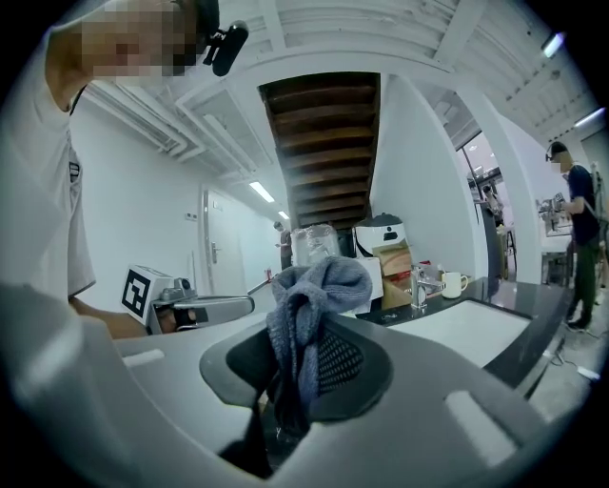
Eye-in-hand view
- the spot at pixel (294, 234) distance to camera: 159.1 cm
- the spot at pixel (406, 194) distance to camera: 127.6 cm
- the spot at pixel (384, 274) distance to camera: 109.0 cm
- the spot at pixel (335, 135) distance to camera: 146.4 cm
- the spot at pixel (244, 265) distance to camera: 288.9 cm
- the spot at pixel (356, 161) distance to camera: 177.7 cm
